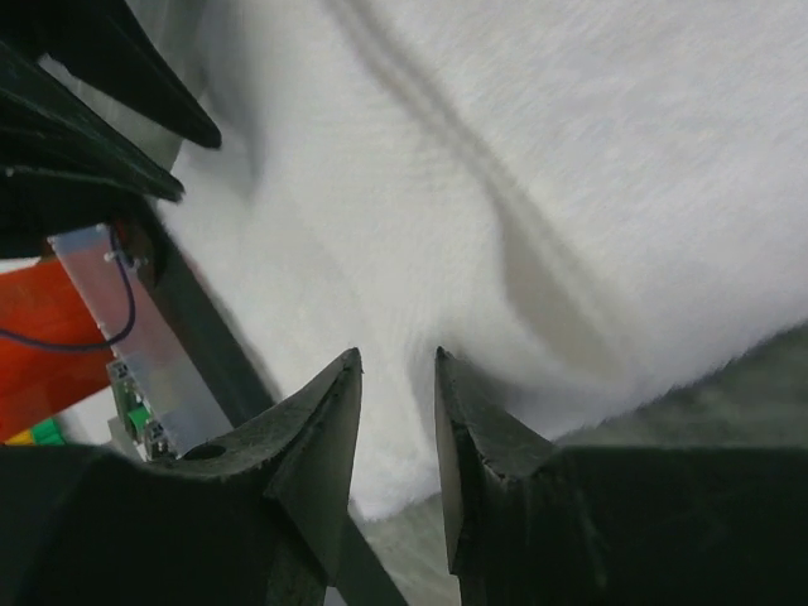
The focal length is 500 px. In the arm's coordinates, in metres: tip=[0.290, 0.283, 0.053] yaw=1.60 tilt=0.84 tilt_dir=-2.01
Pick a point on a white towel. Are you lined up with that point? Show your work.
White towel: at (553, 190)
Going straight down, the gripper lands at: (454, 328)
Offset right in the picture ~ 0.024 m
Offset up in the picture ~ 0.050 m
Picture right, in the arm's axes = (cos(yaw), sin(yaw)) = (cos(1.60), sin(1.60)) = (-0.029, 1.000)
Picture up, in the arm's axes = (-sin(yaw), cos(yaw)) = (-1.000, -0.029)
Move = offset right * picture right + offset up * picture up = 0.024 * (-0.029, 1.000) + 0.050 * (-1.000, -0.029) = (-0.051, 0.023) m
Target = tip + move = (0.290, 0.283) + (-0.051, 0.023) = (0.239, 0.306) m
Distance to move = sqrt((-0.051)**2 + 0.023**2) = 0.056 m
Lined up (within 0.02 m)? 0.056 >= 0.02, so no
